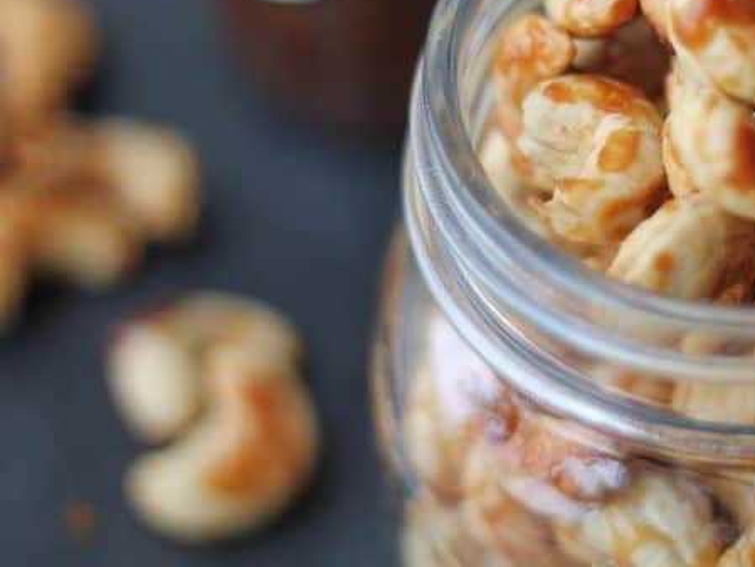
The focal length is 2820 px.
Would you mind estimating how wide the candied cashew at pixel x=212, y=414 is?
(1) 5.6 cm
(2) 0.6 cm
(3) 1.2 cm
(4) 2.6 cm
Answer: 4
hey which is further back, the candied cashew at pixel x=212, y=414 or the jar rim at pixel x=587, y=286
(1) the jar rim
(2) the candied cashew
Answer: 2
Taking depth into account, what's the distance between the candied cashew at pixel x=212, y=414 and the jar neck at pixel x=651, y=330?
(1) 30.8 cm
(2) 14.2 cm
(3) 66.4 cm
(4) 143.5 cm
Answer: 2
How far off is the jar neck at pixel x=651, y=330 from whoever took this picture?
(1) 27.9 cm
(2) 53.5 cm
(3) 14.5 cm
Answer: 1
